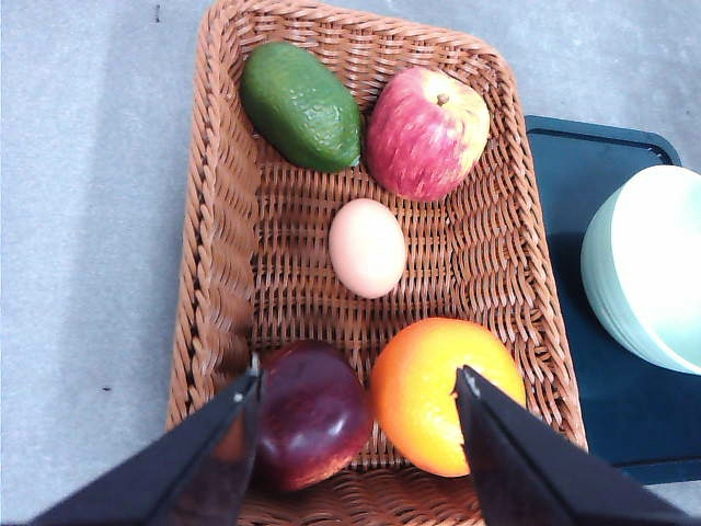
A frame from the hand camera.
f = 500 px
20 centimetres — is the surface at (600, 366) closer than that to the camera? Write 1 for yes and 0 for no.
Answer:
0
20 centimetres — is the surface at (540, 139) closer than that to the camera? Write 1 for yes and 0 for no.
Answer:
0
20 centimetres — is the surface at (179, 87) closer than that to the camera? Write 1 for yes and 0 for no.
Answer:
0
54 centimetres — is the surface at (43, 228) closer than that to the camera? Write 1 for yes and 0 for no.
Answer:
1
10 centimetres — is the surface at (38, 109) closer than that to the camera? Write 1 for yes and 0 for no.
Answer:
0
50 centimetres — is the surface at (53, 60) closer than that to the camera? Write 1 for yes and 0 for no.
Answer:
1
